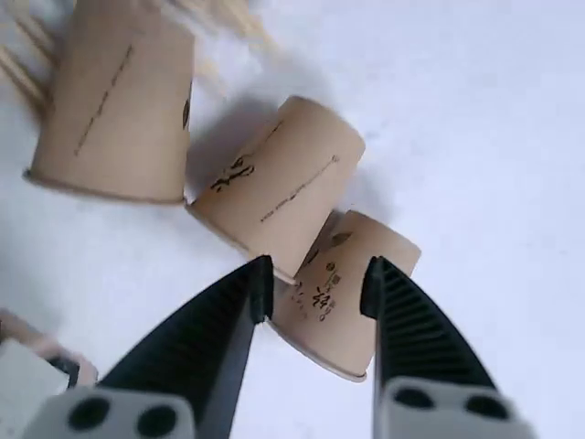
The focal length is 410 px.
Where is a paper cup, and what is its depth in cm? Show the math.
Pixel: (352, 293)
Endpoints: (309, 357), (372, 219)
Size in pixels = sqrt((372 - 309)^2 + (357 - 219)^2) = 152 px
Physical size ≈ 8.6 cm
Distance = focal length * physical size / size in pixels = 410 * 8.6 / 152 = 23.2 cm
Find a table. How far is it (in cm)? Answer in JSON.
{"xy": [475, 110], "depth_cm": 29.5}
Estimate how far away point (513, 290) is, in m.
0.346
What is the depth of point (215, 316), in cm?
10.6
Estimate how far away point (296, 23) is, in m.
0.247
